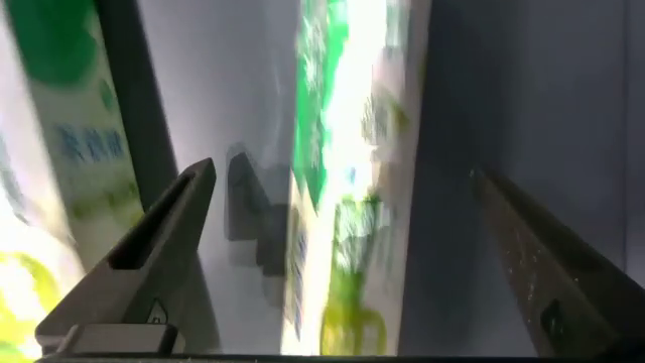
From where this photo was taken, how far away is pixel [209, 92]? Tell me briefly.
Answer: The depth is 14.1 centimetres.
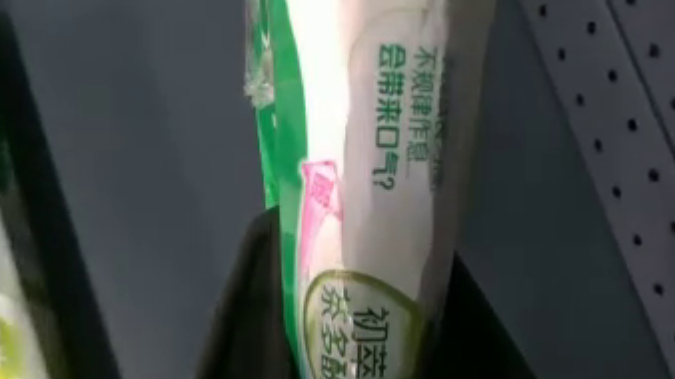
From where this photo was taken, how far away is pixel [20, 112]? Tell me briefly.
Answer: The depth is 28.1 centimetres.
